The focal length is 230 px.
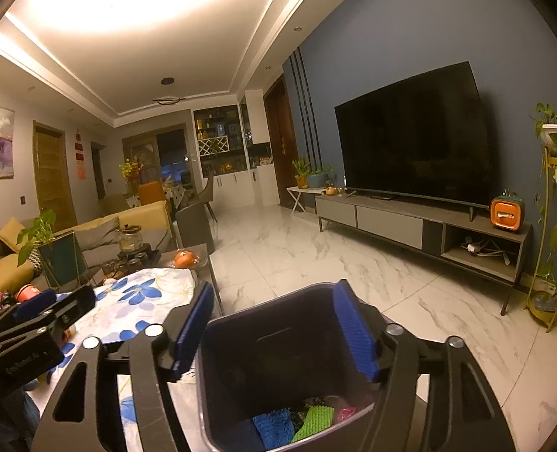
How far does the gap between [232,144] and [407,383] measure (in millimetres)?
5086

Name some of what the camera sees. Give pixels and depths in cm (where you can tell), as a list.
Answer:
- TV cabinet (422, 224): 112.7 cm
- sofa (153, 216): 192.0 cm
- bin (274, 357): 34.2 cm
- pink scrap (344, 413)

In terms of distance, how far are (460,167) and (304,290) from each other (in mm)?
1293

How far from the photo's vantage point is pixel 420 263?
1.323 meters

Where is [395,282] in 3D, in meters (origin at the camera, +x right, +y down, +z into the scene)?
(0.699, 0.334, 1.205)

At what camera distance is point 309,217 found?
305.6 cm

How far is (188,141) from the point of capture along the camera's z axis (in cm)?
442.0

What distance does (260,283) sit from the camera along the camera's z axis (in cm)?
153.6

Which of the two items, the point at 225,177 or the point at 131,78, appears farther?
the point at 225,177

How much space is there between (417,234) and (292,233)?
148.8cm

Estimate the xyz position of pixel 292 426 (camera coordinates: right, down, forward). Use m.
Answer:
(0.028, 0.364, 0.296)

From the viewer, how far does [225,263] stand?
1993 millimetres

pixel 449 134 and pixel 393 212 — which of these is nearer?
pixel 449 134

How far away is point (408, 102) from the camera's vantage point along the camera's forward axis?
1197 millimetres

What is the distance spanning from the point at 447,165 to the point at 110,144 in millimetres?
5661

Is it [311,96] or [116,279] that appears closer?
[116,279]

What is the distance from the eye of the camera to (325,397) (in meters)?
0.357

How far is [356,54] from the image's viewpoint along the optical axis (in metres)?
1.570
